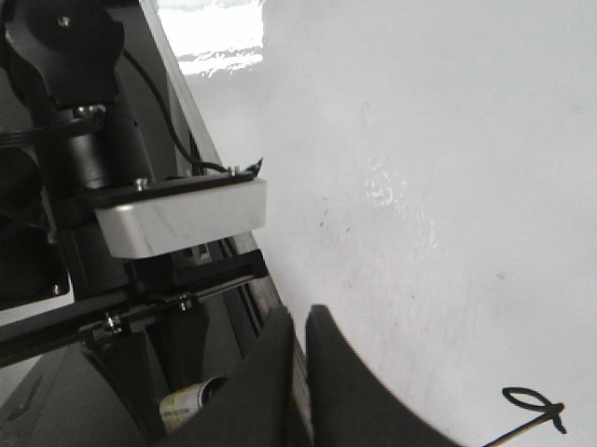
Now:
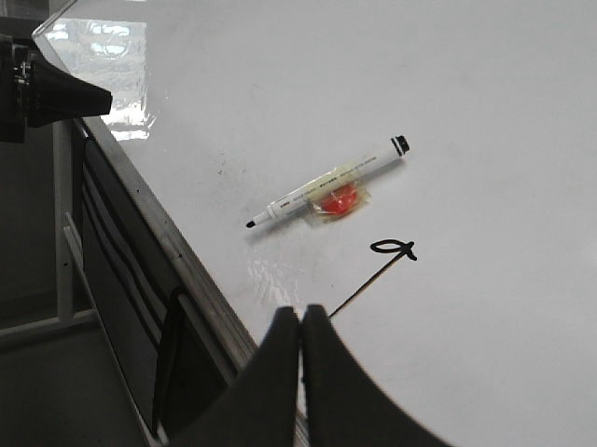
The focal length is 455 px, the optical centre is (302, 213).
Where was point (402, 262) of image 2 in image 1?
[546, 429]
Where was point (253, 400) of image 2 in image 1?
on the gripper
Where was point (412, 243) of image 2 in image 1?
[562, 406]
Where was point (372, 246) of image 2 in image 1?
[505, 391]
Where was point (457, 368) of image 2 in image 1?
out of view
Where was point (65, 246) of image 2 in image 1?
hidden
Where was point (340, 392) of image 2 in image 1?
on the gripper
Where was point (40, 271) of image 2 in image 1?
hidden
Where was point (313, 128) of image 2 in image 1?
[437, 187]
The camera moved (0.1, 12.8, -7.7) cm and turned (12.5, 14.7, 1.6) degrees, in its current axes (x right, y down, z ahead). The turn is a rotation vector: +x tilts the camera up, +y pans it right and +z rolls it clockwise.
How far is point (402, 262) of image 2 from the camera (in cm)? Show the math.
Same point in image 1: (546, 429)
Lens distortion: small
Corrected for the turn = (546, 429) rotated by (-12.5, -14.7, -1.6) degrees = (439, 529)
Parallax in y = 529 − 262 = 267 px
Pixels from centre = 529 − 213 = 316 px
Depth = (focal length × move down − pixels from centre × move ahead) ÷ parallax = (455 × 12.8 − 316 × (-7.7)) ÷ 267 = (5824 − (-2433.2)) ÷ 267 = 8257.2 ÷ 267 = 30.9 cm
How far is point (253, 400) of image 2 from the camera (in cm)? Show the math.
Same point in image 1: it moves with the camera, so can't triangulate
Depth by eye ≈ 7.1 cm
